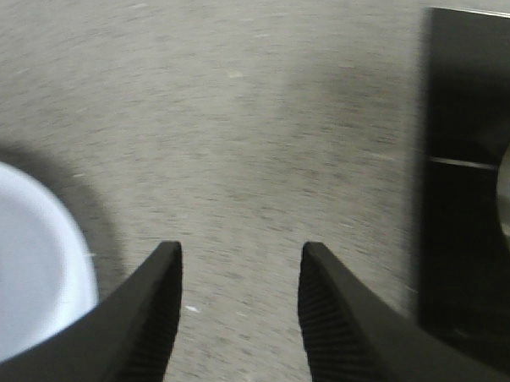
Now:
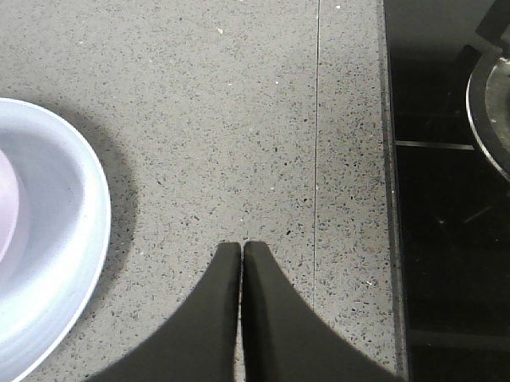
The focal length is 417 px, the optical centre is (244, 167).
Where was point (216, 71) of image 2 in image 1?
[230, 128]
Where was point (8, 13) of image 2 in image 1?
out of view
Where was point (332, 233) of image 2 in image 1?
hidden
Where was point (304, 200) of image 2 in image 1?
hidden
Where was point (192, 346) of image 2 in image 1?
on the gripper
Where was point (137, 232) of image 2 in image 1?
hidden
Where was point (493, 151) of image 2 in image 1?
out of view
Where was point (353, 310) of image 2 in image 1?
out of view
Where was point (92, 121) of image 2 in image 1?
[83, 183]
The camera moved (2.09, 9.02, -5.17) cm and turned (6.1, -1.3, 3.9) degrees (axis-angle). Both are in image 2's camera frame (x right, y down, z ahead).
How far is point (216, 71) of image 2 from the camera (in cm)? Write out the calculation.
Same point in image 1: (230, 128)
Lens distortion: small
With the camera's turn undone = (230, 128) rotated by (-6.1, 1.3, -3.9) degrees = (238, 173)
Parallax in y = 173 - 71 = 102 px
Pixels from centre = 173 - 167 = 6 px
Depth = (focal length * move down - pixels from centre * move ahead) / parallax = (417 * 9.02 - 6 * (-5.17)) / 102 = (3761.34 - (-31.02)) / 102 = 3792.36 / 102 = 37.2 cm
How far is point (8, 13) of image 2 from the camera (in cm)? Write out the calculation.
Same point in image 1: out of view, so can't triangulate
Depth by eye ~ 41.6 cm
